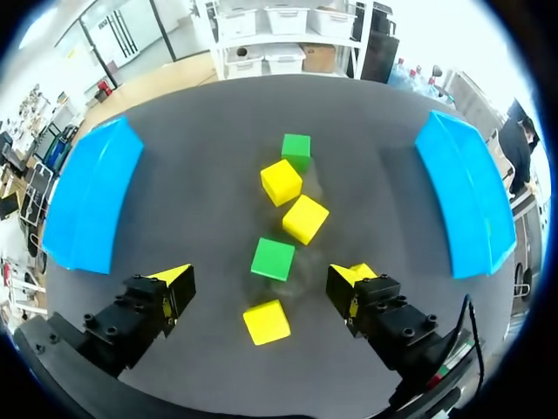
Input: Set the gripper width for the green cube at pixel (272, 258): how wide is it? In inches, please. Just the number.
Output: 1.2
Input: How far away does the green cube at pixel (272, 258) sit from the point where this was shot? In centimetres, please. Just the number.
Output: 13.6
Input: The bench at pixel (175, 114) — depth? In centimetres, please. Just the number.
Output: 27.8
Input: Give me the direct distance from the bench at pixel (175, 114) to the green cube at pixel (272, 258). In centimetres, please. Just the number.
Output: 30.3
